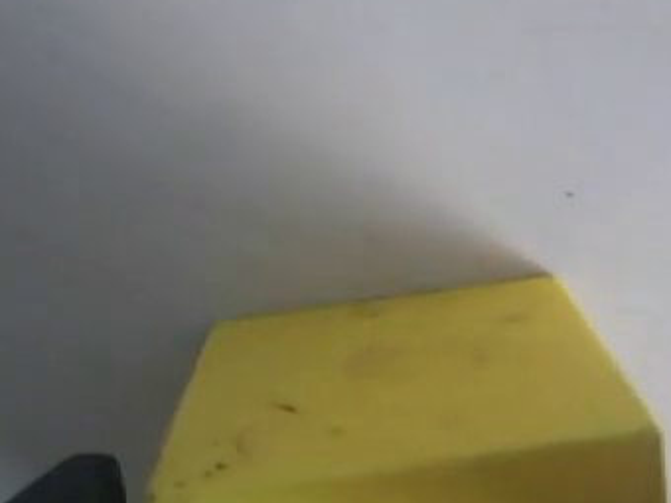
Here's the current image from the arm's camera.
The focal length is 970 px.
Estimate how far from the lens the spot at pixel x=233, y=359 is. Its depth is about 6.0 inches.
What is the depth separation between the spot at pixel x=658, y=500 and the spot at pixel x=62, y=233, the farther of the two? By about 2.1 inches.
Calculate the distance from the spot at pixel x=658, y=500 to the spot at pixel x=589, y=2. Straight line: 3.2 inches.
